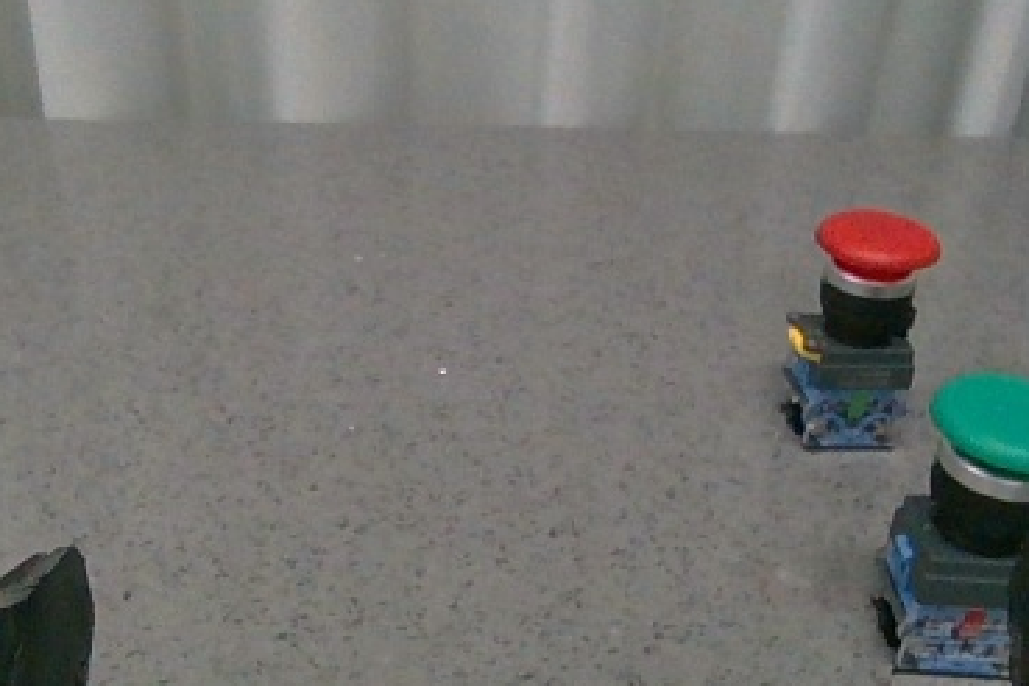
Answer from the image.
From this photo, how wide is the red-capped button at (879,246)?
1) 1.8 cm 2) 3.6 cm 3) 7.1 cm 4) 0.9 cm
2
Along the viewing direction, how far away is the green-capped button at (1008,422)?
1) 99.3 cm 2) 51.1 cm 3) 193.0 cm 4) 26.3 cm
4
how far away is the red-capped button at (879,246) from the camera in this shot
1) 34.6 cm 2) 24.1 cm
1
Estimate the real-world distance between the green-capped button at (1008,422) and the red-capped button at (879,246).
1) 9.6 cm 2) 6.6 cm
1
